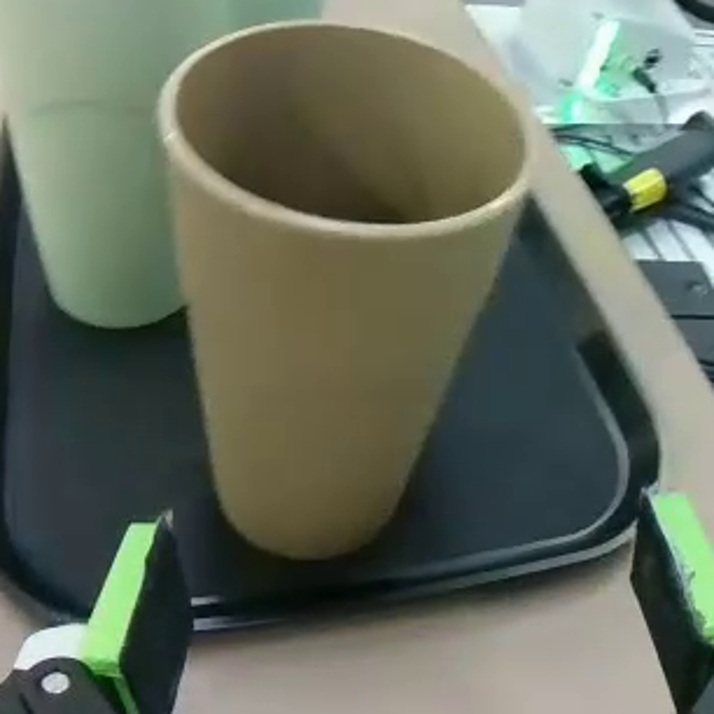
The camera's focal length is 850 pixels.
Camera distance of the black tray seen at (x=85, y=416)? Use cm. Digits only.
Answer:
29.4
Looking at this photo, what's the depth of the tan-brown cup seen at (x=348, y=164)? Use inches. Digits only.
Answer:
9.5
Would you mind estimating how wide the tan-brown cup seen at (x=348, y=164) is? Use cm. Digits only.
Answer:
7.2
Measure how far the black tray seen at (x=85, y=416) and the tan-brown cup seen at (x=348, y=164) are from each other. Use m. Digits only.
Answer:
0.146
